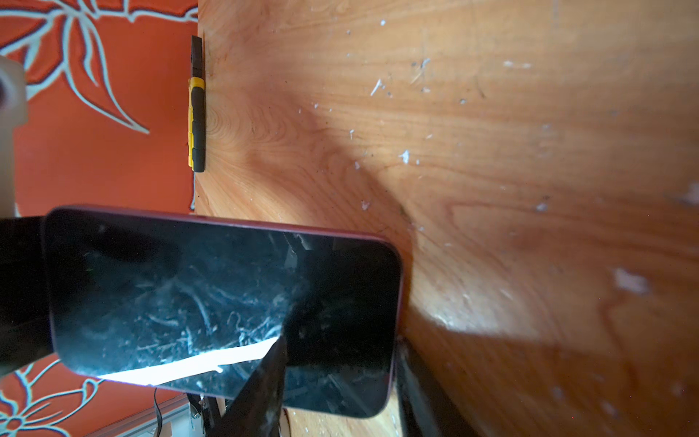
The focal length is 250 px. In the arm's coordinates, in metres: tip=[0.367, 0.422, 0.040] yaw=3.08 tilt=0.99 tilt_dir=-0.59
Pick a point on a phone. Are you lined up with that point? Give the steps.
Phone: pixel (189, 294)
Going straight down, the gripper lands at: (344, 348)
Error right in the image ≈ -0.046 m
Error up in the image ≈ 0.017 m
Image right, in the arm's axes = (cos(yaw), sin(yaw)) = (cos(3.08), sin(3.08)) = (-0.998, 0.062)
Image up, in the arm's axes = (-sin(yaw), cos(yaw)) = (-0.062, -0.998)
Move = error right × image right + error up × image up = -0.046 × (-0.998, 0.062) + 0.017 × (-0.062, -0.998) = (0.045, -0.020) m
Goal = tip + move = (0.367, 0.422) + (0.045, -0.020) = (0.412, 0.402) m
Distance to move = √(0.045² + (-0.020)²) = 0.049 m
Lined up (within 0.02 m)? 0.049 ≥ 0.02, so no
